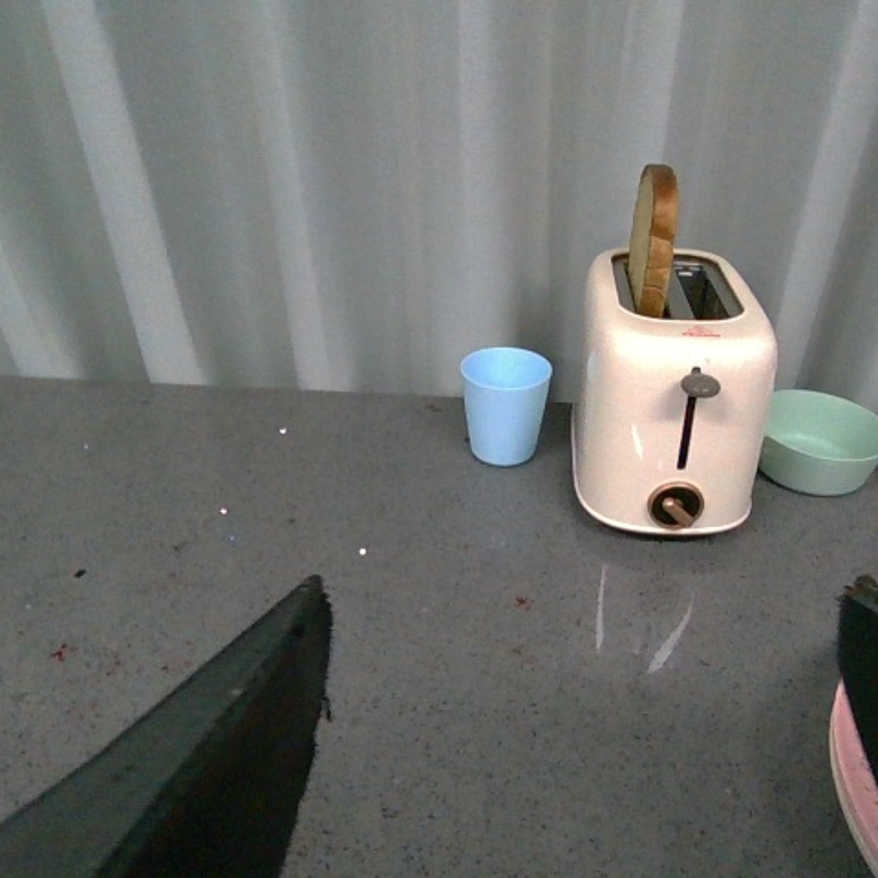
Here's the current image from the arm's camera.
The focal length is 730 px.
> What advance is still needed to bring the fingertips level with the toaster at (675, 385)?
About 36.1 cm
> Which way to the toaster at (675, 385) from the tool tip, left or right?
Right
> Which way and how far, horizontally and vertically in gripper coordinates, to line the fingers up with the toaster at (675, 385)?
Right 9.8 cm and down 13.4 cm
